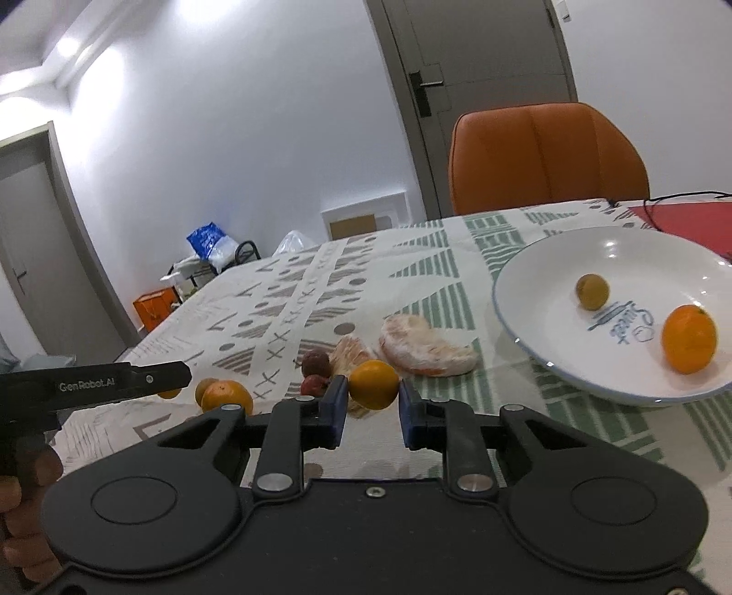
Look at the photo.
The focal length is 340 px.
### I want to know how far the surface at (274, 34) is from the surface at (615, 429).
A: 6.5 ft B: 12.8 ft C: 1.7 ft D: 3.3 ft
A

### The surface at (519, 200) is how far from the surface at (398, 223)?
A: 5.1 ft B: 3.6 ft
B

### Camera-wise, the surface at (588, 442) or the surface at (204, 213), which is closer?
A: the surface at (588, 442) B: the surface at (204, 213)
A

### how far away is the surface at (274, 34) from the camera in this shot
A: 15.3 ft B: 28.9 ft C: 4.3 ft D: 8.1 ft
C

